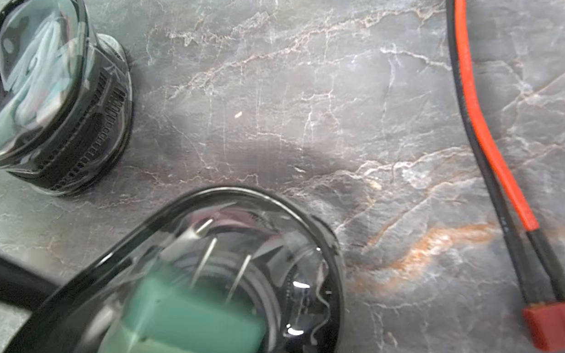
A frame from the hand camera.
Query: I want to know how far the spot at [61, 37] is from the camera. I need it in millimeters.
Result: 161mm
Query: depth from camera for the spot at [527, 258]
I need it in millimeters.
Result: 88mm
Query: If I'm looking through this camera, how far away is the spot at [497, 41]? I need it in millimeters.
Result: 119mm
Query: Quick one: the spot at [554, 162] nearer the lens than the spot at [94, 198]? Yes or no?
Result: yes
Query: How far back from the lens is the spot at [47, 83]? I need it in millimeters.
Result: 150mm
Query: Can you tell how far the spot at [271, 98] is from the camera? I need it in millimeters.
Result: 148mm
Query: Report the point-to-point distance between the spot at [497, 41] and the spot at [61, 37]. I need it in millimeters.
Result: 197mm
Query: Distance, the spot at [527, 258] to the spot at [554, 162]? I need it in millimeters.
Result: 34mm
